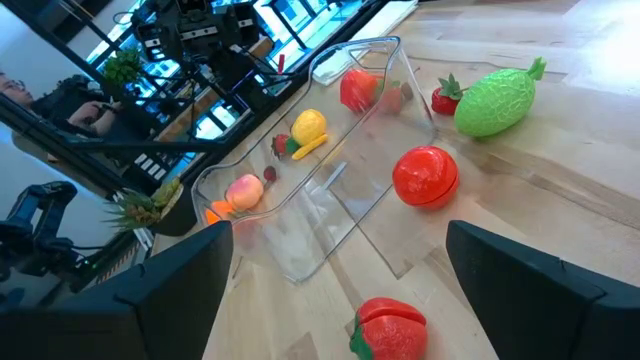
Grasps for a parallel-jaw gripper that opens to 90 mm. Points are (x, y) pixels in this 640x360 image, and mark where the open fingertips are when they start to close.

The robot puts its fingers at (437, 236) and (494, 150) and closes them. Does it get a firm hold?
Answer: No

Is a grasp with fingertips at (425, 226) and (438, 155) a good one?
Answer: Yes

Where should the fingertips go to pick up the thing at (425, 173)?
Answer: [[395, 210], [471, 163]]

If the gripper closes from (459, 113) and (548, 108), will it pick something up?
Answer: Yes

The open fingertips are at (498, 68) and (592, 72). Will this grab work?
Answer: No

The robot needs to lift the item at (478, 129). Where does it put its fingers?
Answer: [[452, 132], [559, 83]]

